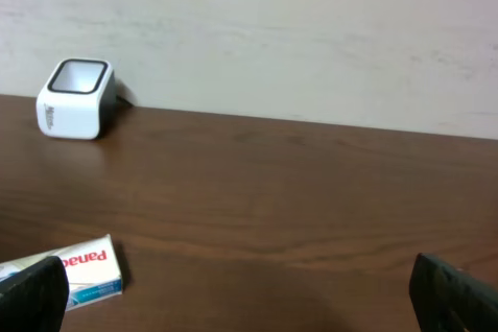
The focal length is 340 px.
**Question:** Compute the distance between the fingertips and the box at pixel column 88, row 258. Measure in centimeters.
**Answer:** ~21.3 cm

